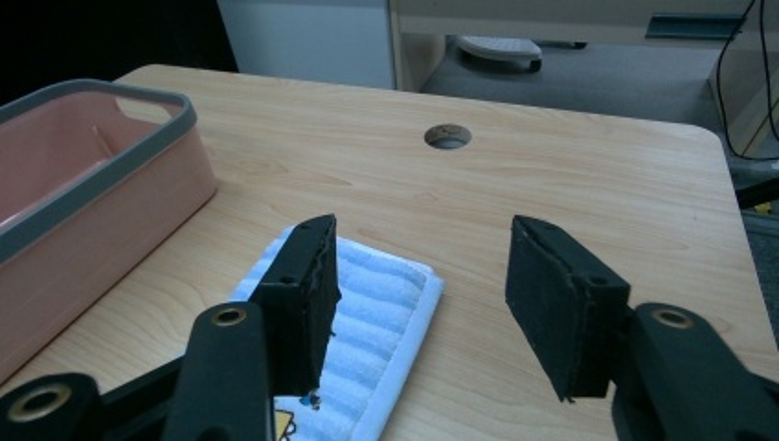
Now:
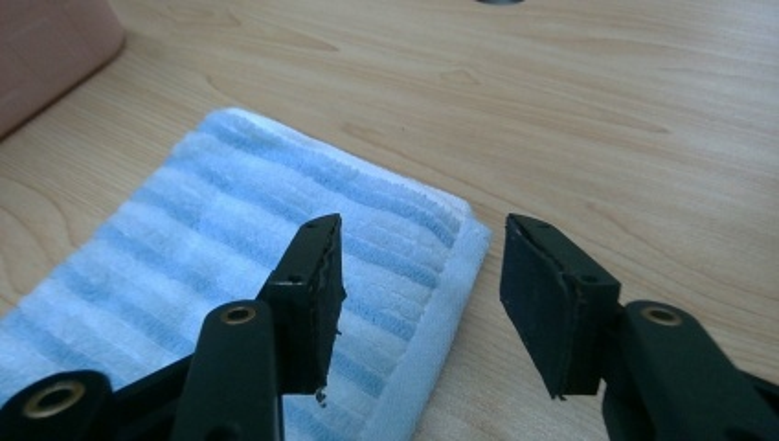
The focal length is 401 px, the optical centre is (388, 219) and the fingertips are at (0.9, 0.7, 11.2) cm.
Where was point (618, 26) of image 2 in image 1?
[520, 159]
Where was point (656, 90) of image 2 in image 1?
[543, 196]
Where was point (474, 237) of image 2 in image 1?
[434, 284]
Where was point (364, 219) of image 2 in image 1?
[375, 278]
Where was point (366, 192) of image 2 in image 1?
[375, 264]
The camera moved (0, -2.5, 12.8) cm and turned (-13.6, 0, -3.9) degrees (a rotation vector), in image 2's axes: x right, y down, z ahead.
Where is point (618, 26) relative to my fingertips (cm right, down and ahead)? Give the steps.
Match in image 1: (520, 159)
Lens distortion: small
Without the rotation = (520, 159) rotated by (13.6, 0, 3.9) degrees = (536, 66)
Disparity in x = 536 − 618 = -82 px
Pixels from centre = 536 − 388 = 148 px
Depth = (focal length × move right − pixels from centre × move ahead) / disparity = (401 × 0 − 148 × 12.8) / (-82) = (0 − 1894.4) / (-82) = -1894.4 / (-82) = 23.1 cm
Right of the camera ≈ 13.4 cm
Down from the camera ≈ -11.2 cm
From the fingertips = (right, down, depth) − fingertips = (13.4, -11.2, 23.1) − (0.9, 0.7, 11.2) = (12.5, -11.9, 11.9) cm
Would the fingertips close on that exact spot? no
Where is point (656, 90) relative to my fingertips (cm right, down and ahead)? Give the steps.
Match in image 1: (543, 196)
Lens distortion: small
Without the rotation = (543, 196) rotated by (13.6, 0, 3.9) degrees = (554, 109)
Disparity in x = 554 − 656 = -102 px
Pixels from centre = 554 − 388 = 166 px
Depth = (focal length × move right − pixels from centre × move ahead) / disparity = (401 × 0 − 166 × 12.8) / (-102) = (0 − 2124.8) / (-102) = -2124.8 / (-102) = 20.8 cm
Right of the camera ≈ 14.1 cm
Down from the camera ≈ -6.8 cm
From the fingertips = (right, down, depth) − fingertips = (14.1, -6.8, 20.8) − (0.9, 0.7, 11.2) = (13.2, -7.5, 9.6) cm
Would the fingertips close on that exact spot? no
